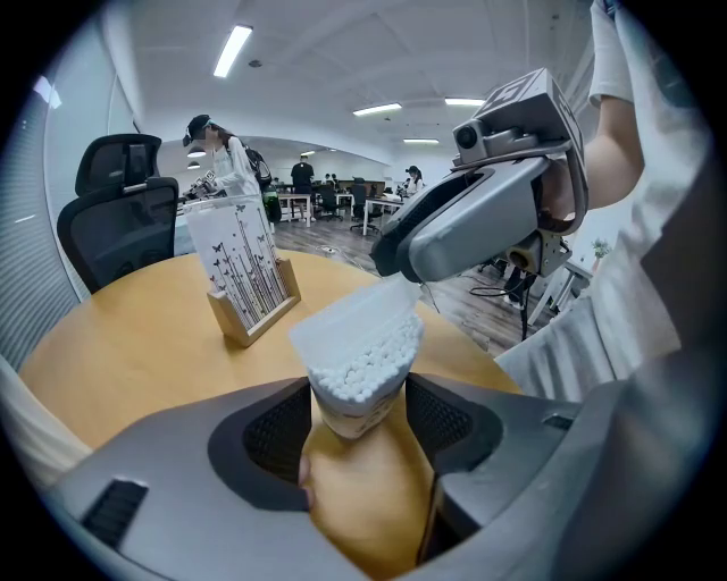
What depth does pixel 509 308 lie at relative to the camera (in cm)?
155.5

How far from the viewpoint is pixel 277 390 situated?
0.070 meters

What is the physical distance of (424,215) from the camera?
0.107 m

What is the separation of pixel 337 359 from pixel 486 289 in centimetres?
235.3

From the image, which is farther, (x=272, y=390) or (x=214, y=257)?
(x=214, y=257)

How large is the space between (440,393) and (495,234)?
0.073 metres

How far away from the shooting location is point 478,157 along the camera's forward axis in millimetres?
95

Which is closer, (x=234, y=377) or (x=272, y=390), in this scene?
(x=272, y=390)

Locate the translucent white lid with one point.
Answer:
(347, 321)

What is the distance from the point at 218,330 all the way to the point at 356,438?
0.191 metres

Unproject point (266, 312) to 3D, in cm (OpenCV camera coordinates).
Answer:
(-11.3, 2.6, 18.7)

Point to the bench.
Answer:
(149, 342)

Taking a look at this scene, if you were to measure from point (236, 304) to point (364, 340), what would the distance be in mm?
147

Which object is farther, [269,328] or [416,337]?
[269,328]

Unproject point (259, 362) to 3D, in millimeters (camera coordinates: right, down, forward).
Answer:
(-99, 70, 144)

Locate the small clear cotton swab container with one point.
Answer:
[360, 397]

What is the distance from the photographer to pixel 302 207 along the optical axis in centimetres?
401.5

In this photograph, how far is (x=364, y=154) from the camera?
4550mm

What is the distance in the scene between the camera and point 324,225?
4051 mm

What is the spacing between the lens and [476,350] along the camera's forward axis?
0.173 meters
